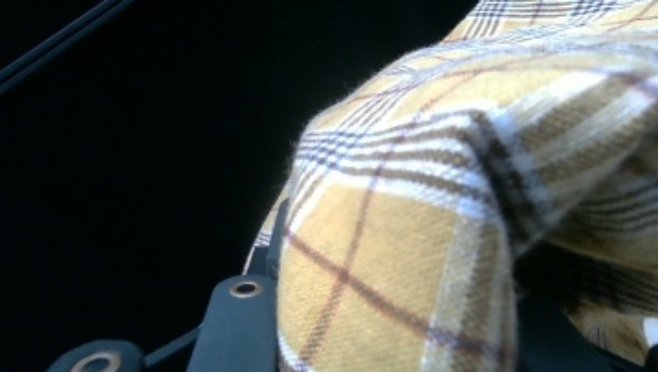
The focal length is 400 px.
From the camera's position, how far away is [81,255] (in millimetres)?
984

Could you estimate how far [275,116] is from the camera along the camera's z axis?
46.43 inches

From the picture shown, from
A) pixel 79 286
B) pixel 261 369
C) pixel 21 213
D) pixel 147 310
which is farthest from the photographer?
pixel 147 310

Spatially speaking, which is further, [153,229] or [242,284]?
[153,229]

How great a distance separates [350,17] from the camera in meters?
1.25

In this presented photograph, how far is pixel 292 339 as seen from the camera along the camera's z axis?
6.5cm

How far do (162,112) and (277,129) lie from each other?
0.33 meters

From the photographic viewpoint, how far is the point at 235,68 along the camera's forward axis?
1096 millimetres

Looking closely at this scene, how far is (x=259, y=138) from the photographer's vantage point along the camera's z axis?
1.17m

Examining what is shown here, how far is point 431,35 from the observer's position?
1312 mm

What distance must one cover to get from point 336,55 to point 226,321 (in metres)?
1.25

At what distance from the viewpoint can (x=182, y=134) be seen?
1.06 m

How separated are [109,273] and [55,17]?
0.63 metres

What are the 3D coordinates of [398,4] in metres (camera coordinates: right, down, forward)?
(0.220, -0.578, 1.289)

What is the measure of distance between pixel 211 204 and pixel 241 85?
13.62 inches

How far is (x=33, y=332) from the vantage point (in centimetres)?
95.6

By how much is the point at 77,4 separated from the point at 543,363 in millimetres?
1131

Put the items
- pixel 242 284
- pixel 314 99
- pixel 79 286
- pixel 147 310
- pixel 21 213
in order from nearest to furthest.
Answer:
pixel 242 284, pixel 21 213, pixel 79 286, pixel 147 310, pixel 314 99

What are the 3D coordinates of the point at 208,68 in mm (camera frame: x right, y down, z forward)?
(-323, -312, 1060)

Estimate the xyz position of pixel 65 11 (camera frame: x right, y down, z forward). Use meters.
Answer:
(-0.601, -0.396, 0.894)

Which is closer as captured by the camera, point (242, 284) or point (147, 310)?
point (242, 284)

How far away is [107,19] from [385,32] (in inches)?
32.21

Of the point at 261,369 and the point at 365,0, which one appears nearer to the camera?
the point at 261,369
